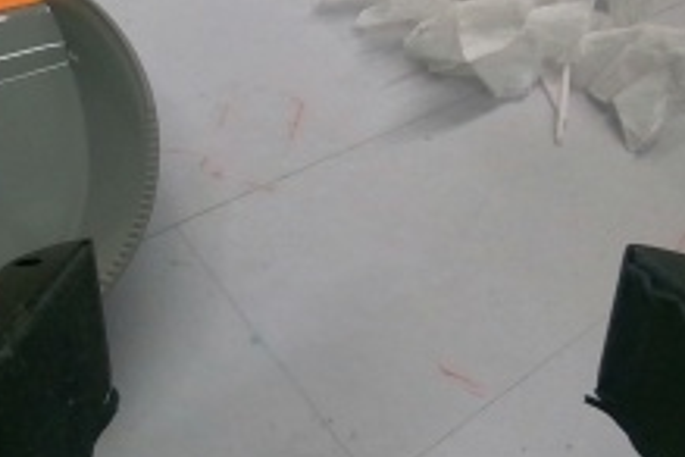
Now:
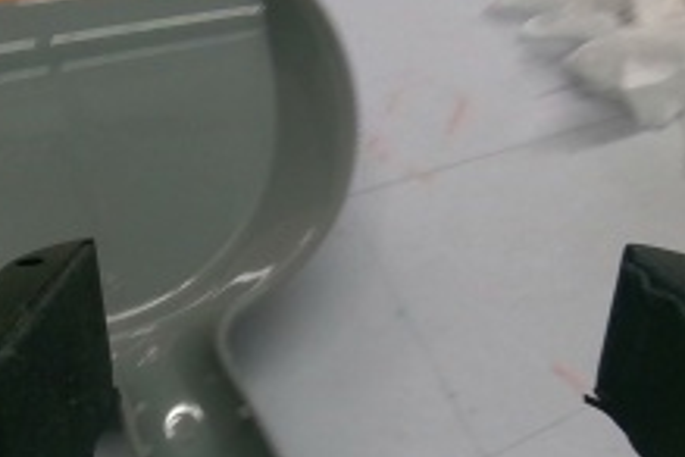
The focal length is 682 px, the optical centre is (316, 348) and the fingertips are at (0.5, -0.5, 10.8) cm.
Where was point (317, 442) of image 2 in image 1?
out of view
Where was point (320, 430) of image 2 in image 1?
out of view
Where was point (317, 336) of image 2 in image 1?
[159, 382]
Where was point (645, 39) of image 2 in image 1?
[480, 8]
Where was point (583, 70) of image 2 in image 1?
[424, 51]
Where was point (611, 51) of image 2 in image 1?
[447, 27]
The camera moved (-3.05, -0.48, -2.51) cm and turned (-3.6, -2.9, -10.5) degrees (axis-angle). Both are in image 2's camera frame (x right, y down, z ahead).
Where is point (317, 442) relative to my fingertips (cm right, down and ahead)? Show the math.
Match in image 1: out of view, so can't triangulate
Depth by eye ≈ 18.3 cm
Right of the camera = (x - centre x) * depth / focal length = (317 - 316) * 18.3 / 682 = 0.0 cm
Down from the camera = (y - centre y) * depth / focal length = (442 - 348) * 18.3 / 682 = 2.5 cm
From the fingertips = (right, down, depth) - fingertips = (0.0, 2.5, 18.3) - (0.5, -0.5, 10.8) = (-0.5, 3.0, 7.5) cm
If I closed now, would that point be between the fingertips? no
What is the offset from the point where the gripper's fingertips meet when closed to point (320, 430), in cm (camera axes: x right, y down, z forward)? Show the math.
Match in image 1: out of view, so can't triangulate
Depth by eye ≈ 18.5 cm
Right of the camera = (x - centre x) * depth / focal length = (320 - 316) * 18.5 / 682 = 0.1 cm
Down from the camera = (y - centre y) * depth / focal length = (430 - 348) * 18.5 / 682 = 2.2 cm
From the fingertips = (right, down, depth) - fingertips = (0.1, 2.2, 18.5) - (0.5, -0.5, 10.8) = (-0.4, 2.7, 7.7) cm
If I closed now, would that point be between the fingertips? no
